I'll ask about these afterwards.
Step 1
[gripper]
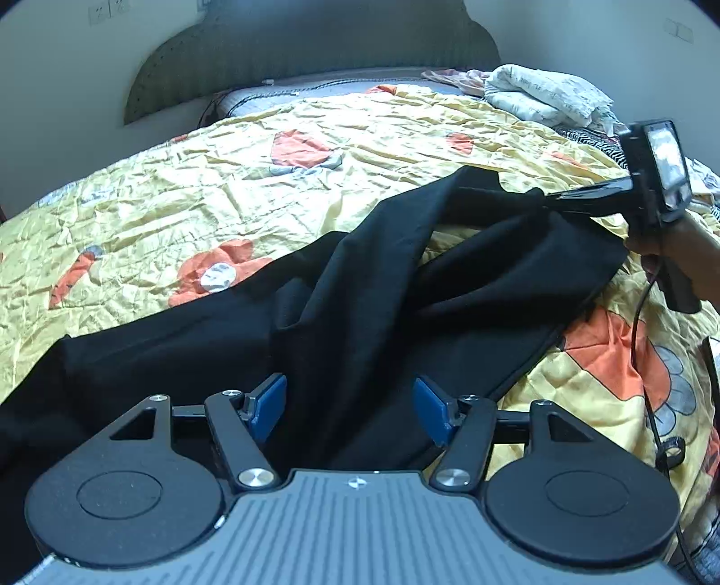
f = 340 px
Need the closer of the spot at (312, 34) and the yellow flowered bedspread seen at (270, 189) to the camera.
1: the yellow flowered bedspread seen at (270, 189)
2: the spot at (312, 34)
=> 1
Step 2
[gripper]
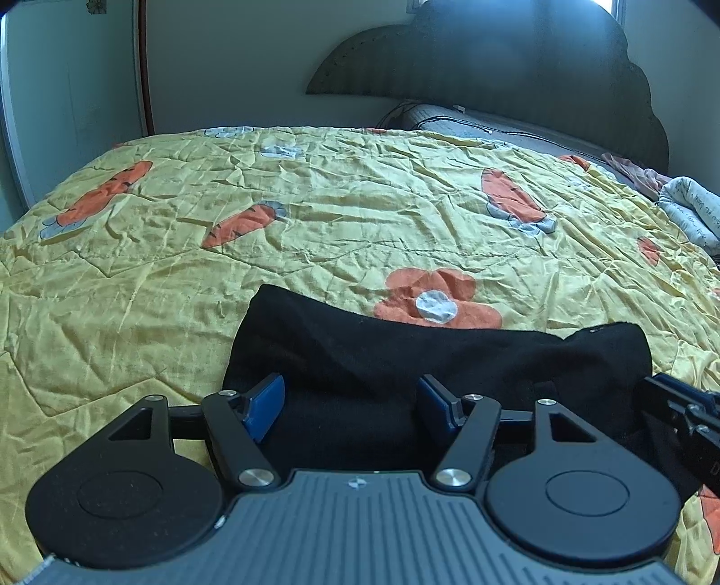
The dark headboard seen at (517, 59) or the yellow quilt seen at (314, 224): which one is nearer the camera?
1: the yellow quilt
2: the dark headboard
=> 1
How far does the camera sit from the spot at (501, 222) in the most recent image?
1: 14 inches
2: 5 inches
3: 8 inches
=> 1
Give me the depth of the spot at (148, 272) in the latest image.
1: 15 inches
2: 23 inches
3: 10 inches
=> 3
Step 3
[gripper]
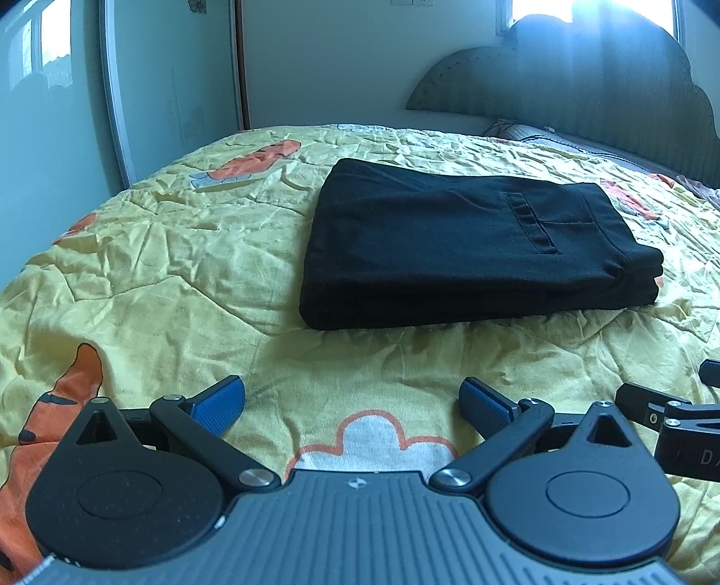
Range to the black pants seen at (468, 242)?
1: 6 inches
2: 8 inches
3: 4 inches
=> 2
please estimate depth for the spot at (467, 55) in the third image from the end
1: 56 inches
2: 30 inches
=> 1
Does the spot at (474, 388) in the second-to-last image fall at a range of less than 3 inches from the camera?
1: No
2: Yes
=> 1
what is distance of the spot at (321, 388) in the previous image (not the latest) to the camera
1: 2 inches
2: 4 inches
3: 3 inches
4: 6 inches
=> 4
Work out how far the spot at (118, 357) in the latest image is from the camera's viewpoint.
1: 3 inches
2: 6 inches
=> 2
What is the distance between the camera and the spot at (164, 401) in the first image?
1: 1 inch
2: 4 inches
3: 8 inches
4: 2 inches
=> 2
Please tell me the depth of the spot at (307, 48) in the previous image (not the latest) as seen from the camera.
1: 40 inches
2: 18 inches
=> 1
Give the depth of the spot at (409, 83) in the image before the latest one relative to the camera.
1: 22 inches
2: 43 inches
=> 2
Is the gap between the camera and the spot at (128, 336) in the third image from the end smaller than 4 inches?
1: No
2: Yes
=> 1
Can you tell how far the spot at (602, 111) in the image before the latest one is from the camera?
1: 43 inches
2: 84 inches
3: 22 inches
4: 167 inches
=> 1
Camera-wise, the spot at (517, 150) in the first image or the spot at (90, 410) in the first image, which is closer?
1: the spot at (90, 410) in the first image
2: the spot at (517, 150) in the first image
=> 1
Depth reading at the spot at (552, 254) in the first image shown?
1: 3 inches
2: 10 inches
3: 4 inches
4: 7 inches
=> 2
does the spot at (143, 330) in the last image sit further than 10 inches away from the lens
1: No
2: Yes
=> 1
